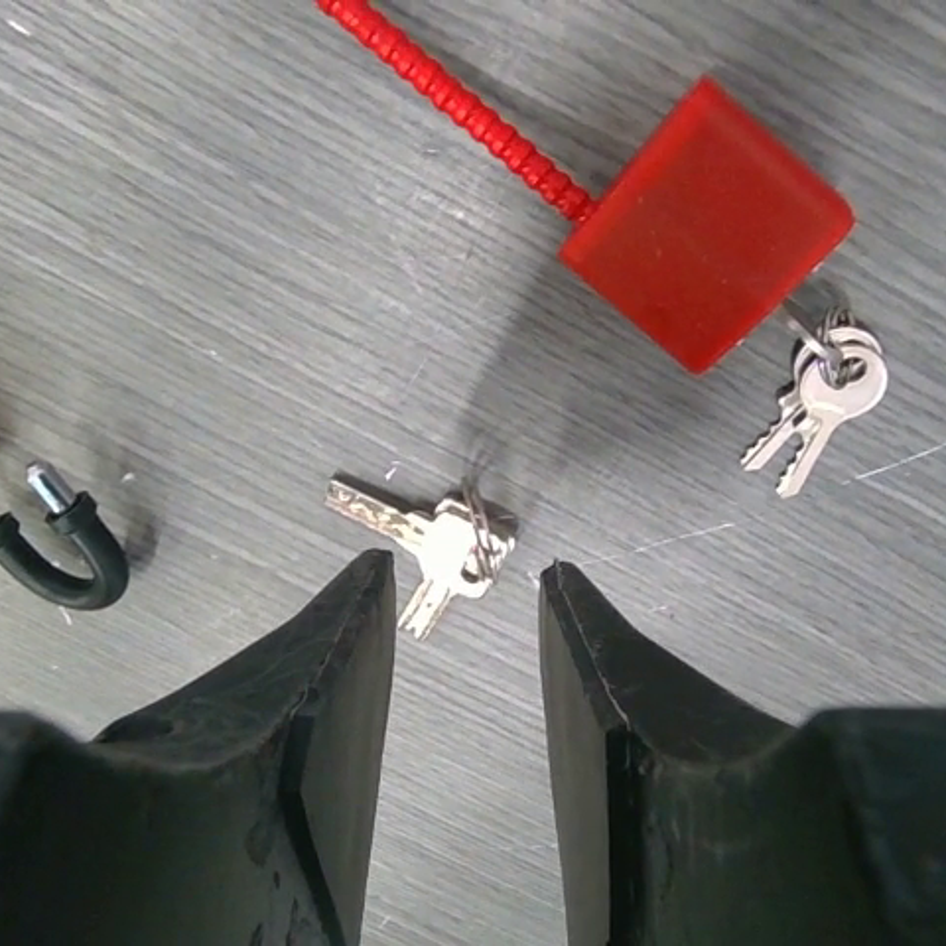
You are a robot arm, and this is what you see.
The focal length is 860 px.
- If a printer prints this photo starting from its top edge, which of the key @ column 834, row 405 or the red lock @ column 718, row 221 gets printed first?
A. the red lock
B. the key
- A
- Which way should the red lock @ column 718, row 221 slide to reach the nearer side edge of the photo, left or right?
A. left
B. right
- B
